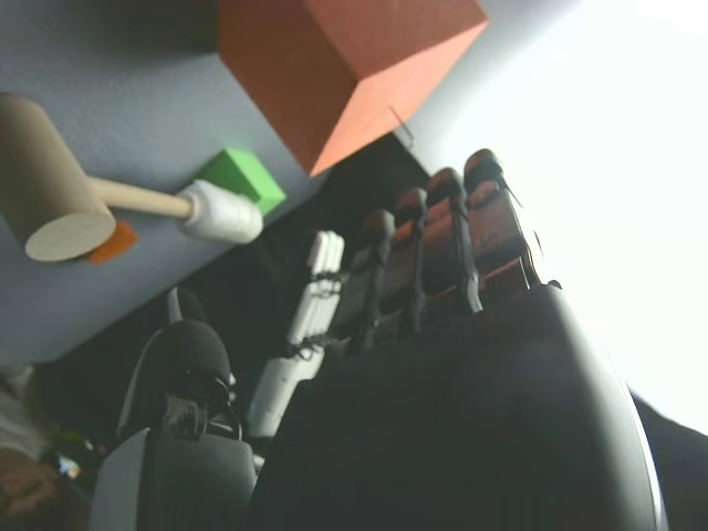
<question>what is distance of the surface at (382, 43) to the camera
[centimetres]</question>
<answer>17.5 centimetres</answer>
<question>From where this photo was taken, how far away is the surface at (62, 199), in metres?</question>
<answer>0.162 metres</answer>
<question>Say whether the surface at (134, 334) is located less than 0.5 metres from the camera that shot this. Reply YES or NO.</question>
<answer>NO</answer>
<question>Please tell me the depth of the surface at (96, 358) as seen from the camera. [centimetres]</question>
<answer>70.4 centimetres</answer>
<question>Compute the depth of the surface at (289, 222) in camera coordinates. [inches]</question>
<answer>33.1 inches</answer>
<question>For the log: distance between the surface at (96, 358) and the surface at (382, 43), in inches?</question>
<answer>31.9 inches</answer>
